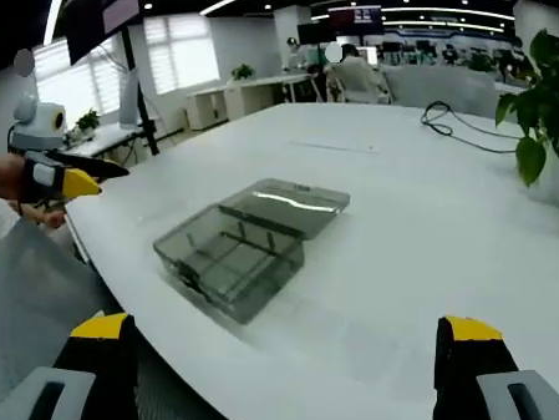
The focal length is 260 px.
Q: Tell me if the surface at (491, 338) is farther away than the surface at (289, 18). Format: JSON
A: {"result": false}
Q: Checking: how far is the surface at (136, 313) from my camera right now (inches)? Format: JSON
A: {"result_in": 10.7}
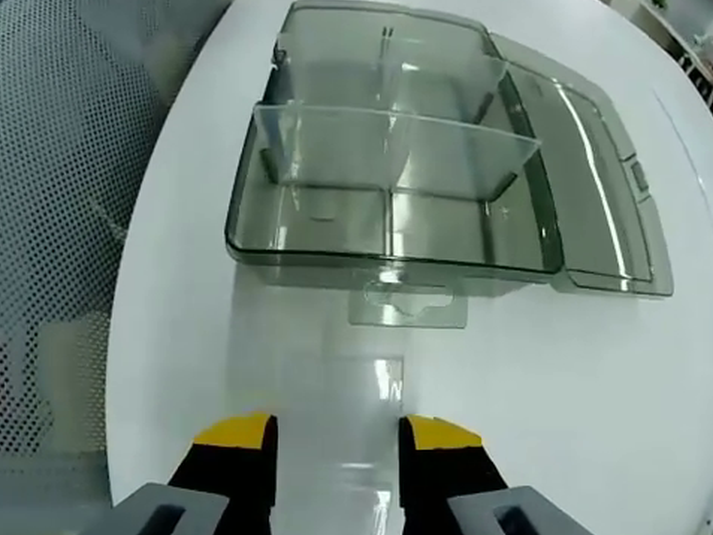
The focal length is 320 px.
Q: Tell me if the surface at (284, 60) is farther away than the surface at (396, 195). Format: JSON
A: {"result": false}
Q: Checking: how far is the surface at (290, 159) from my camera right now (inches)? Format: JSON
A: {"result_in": 5.1}
